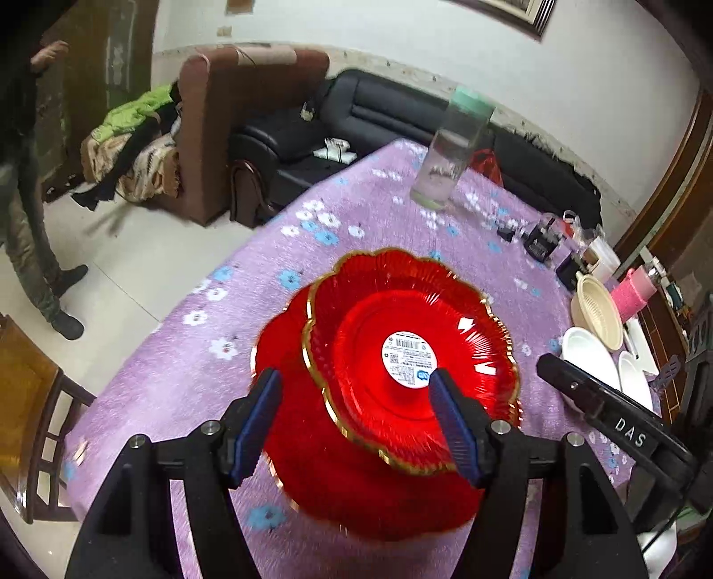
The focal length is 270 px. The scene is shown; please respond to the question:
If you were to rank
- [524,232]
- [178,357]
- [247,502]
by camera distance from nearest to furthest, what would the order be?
[247,502] < [178,357] < [524,232]

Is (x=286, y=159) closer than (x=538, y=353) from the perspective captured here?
No

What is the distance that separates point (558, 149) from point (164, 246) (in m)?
2.347

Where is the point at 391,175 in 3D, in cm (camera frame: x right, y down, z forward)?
(6.5, -22.5, 45.8)

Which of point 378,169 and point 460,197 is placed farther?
point 460,197

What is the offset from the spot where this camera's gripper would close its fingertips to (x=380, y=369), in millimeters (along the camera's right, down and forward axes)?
(16, 11, 46)

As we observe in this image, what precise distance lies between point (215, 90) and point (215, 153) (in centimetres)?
32.5

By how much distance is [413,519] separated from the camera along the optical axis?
0.426 ft

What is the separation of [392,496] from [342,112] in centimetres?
161.8

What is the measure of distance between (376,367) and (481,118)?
37.2cm

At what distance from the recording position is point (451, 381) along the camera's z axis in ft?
0.343

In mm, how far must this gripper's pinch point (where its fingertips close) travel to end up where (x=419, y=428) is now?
67

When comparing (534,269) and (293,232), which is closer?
(293,232)

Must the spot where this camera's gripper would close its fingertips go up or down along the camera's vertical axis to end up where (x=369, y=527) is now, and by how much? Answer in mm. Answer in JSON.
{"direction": "down", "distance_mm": 95}

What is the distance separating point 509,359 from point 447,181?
0.310 meters

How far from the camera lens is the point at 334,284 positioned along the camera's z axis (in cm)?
17.8

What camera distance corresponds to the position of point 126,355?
0.793 m

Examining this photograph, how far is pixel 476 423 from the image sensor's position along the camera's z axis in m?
0.079

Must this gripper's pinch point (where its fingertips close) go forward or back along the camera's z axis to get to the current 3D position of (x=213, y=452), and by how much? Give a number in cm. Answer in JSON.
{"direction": "back", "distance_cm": 6.6}

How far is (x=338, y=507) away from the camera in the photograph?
127 millimetres

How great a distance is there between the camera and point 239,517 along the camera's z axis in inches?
4.75

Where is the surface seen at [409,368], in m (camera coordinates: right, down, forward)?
(0.037, 0.047, 0.183)

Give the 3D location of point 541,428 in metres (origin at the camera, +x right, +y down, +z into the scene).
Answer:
(0.202, 0.140, 0.224)

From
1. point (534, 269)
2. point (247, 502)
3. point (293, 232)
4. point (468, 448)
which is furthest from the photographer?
point (534, 269)

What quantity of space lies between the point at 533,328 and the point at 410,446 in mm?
282

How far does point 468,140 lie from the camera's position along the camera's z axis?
335 mm

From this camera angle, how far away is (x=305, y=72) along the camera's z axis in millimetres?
1139
